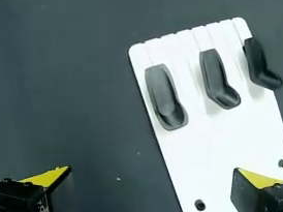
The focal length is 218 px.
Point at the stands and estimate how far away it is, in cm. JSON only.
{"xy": [219, 78], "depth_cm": 22.3}
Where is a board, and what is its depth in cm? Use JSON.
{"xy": [225, 173], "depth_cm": 23.4}
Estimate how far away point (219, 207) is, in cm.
22.8
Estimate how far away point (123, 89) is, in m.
0.250
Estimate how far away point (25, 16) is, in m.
0.258
